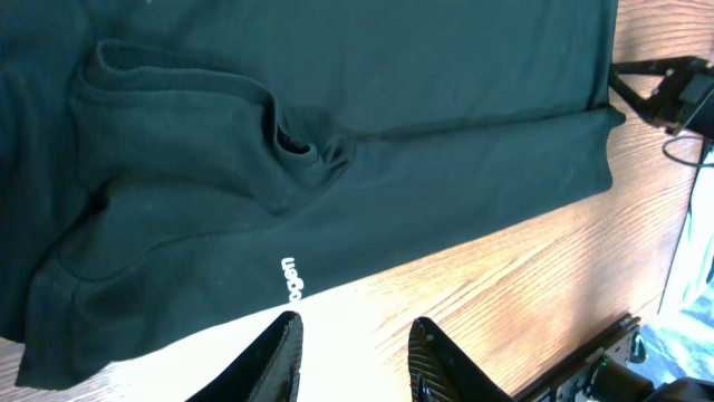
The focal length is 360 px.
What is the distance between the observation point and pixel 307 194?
0.270m

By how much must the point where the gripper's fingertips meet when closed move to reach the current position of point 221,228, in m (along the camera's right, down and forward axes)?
(-0.090, -0.016, 0.147)

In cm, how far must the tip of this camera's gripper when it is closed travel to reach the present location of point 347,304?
22.1

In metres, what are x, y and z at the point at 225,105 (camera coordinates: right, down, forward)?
(-0.084, -0.061, 0.229)

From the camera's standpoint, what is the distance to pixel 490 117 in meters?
0.353

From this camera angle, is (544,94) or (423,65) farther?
(544,94)

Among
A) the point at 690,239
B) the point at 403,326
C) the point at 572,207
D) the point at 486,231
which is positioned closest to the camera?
the point at 403,326

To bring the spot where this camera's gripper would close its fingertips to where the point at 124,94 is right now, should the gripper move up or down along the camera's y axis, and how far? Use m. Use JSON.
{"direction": "up", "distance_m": 0.094}

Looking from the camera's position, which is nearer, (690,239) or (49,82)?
(49,82)

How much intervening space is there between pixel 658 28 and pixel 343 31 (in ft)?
1.588

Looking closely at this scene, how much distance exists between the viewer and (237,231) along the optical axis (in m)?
0.248

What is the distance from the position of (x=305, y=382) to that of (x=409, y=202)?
17.7cm

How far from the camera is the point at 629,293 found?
0.608m

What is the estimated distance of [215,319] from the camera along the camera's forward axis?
0.817 feet

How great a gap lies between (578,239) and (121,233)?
1.697 feet

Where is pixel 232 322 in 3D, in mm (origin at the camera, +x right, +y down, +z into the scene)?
(-90, 87, 260)

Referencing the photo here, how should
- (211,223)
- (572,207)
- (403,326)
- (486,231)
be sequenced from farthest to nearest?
(572,207)
(486,231)
(403,326)
(211,223)

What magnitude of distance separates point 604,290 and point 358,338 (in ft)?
1.468

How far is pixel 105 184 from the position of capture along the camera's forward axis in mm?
205

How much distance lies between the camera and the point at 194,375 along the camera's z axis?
0.254 meters

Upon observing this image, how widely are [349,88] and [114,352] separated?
0.232 metres

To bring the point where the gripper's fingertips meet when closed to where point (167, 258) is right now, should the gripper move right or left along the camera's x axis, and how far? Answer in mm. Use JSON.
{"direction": "left", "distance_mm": 119}

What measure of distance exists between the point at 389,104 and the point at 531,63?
7.14 inches

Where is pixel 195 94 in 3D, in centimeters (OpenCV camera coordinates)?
(-9.9, -6.5, 22.0)

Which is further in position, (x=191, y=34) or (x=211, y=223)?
(x=211, y=223)

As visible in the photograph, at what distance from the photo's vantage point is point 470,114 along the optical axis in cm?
33.8

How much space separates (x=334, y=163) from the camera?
10.88 inches
